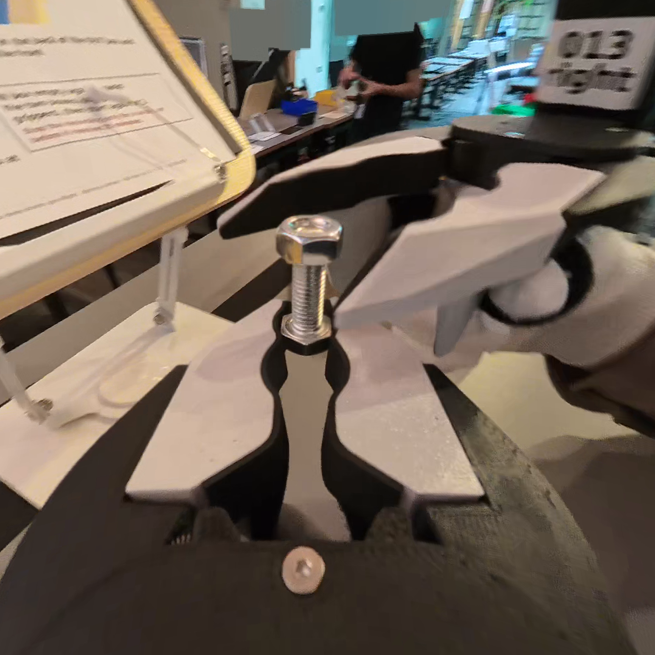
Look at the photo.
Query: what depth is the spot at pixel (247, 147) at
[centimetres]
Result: 30.5 cm
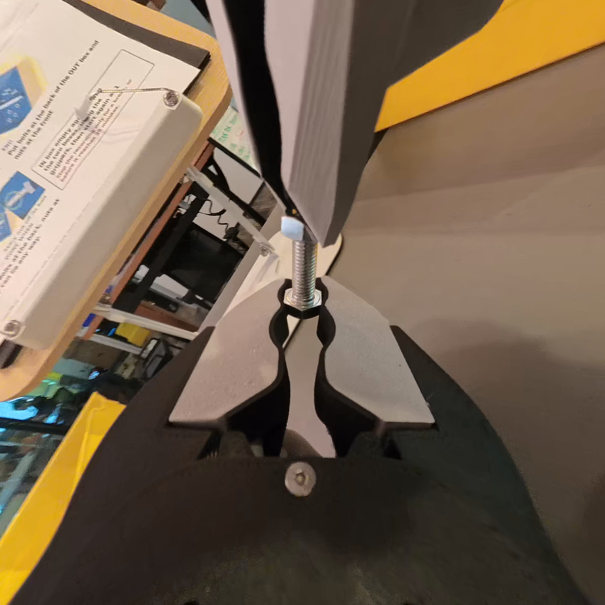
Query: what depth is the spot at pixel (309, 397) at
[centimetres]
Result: 20.0 cm
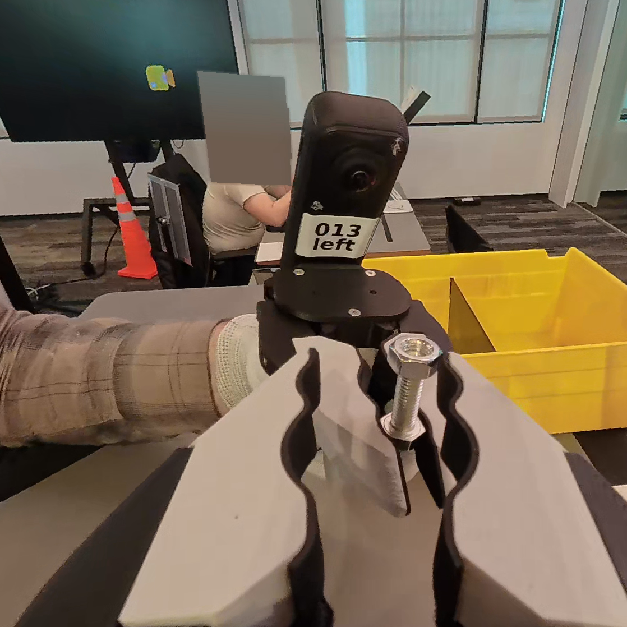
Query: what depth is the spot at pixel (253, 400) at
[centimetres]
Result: 10.9 cm
